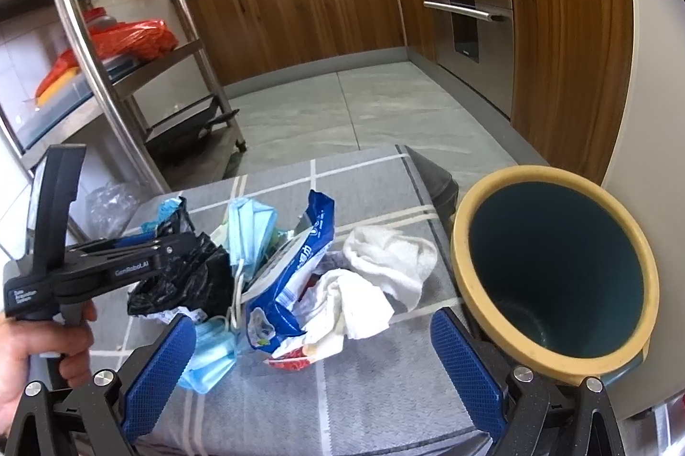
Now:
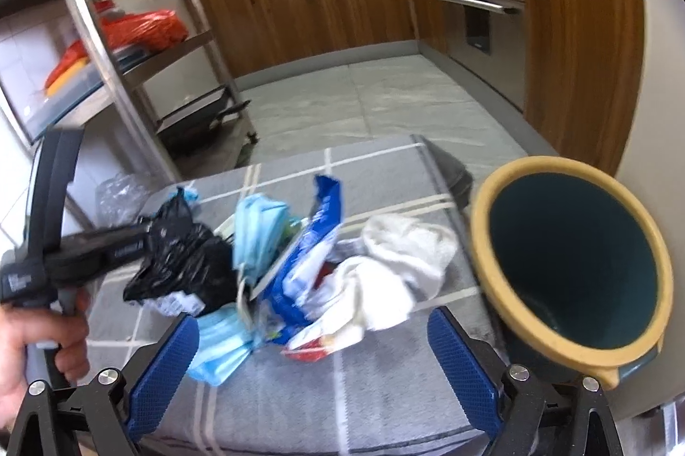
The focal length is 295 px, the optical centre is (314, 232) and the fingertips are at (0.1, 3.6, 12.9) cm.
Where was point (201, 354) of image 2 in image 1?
[188, 363]
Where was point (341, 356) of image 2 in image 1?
[323, 366]
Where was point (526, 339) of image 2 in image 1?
[505, 349]
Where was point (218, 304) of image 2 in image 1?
[213, 313]
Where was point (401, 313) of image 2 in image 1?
[383, 322]
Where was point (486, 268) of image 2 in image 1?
[466, 279]
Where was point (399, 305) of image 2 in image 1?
[381, 314]
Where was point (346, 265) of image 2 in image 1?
[327, 277]
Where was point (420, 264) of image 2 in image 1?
[400, 276]
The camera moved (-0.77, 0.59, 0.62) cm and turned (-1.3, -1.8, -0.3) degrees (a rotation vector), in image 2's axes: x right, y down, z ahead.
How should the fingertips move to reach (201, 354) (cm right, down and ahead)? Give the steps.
In image 1: (188, 363)
Lens distortion: too large to triangulate
Estimated depth ≈ 22.2 cm
Right of the camera ≈ -9.6 cm
Down from the camera ≈ 10.3 cm
From the fingertips = (right, down, depth) − fingertips = (-9.6, 10.3, 22.2) − (0.1, 3.6, 12.9) = (-9.7, 6.7, 9.3) cm
Between the fingers? no
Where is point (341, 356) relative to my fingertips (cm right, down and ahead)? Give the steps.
In image 1: (323, 366)
Lens distortion: small
Without the rotation = (323, 366) rotated by (1.3, 1.8, 0.3) degrees = (331, 358)
Disparity in x = 331 − 341 = -10 px
Pixels from centre = 331 − 314 = 17 px
Depth = (focal length × move right − pixels from centre × move ahead) ÷ disparity = (295 × (-0.77) − 17 × 0.62) ÷ (-10) = (-227.15 − 10.54) ÷ (-10) = -237.69 ÷ (-10) = 23.8 cm
Right of the camera ≈ 2.3 cm
Down from the camera ≈ 10.7 cm
From the fingertips = (right, down, depth) − fingertips = (2.3, 10.7, 23.8) − (0.1, 3.6, 12.9) = (2.2, 7.1, 10.9) cm
Between the fingers? no
